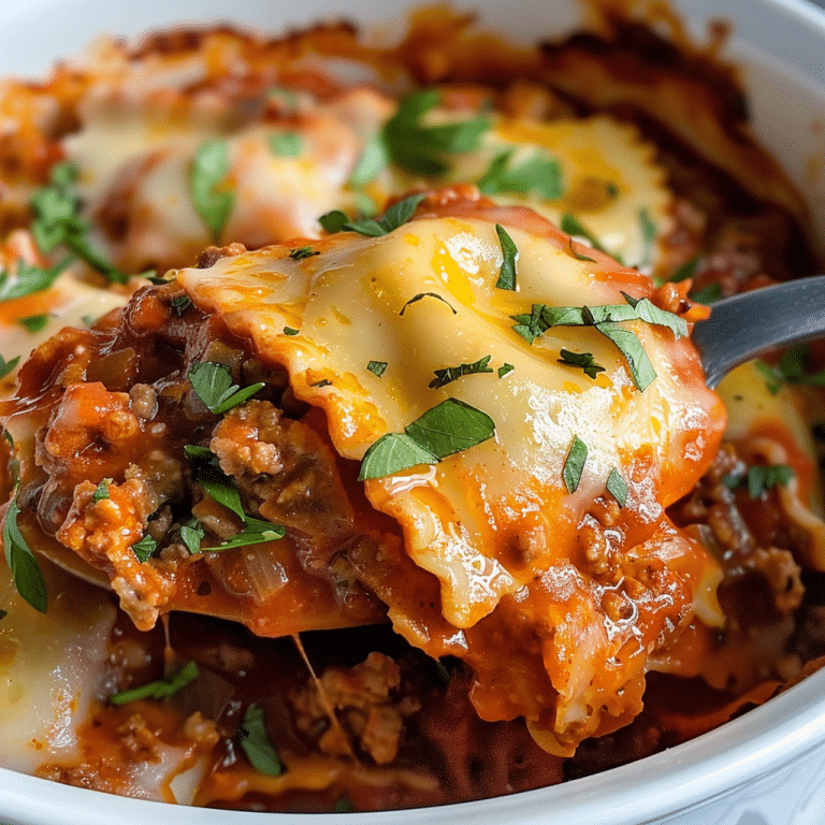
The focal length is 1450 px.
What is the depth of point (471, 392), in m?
0.180
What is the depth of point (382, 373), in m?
0.182
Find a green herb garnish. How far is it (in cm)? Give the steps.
Position in the image: (428, 439)
Edges: (361, 467), (487, 415)
Span in pixels = sqrt((487 - 361)**2 + (467 - 415)**2) = 136 px
True span ~ 1.7 cm
Distance = focal length * true span / span in pixels = 1450 * 1.7 / 136 = 18.1 cm
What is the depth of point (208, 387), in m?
0.183
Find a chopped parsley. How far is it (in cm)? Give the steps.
Position in the image: (606, 328)
Edges: (514, 315), (685, 334)
Span in pixels = sqrt((685 - 514)**2 + (334 - 315)**2) = 172 px
True span ~ 2.3 cm
Distance = focal length * true span / span in pixels = 1450 * 2.3 / 172 = 19.4 cm
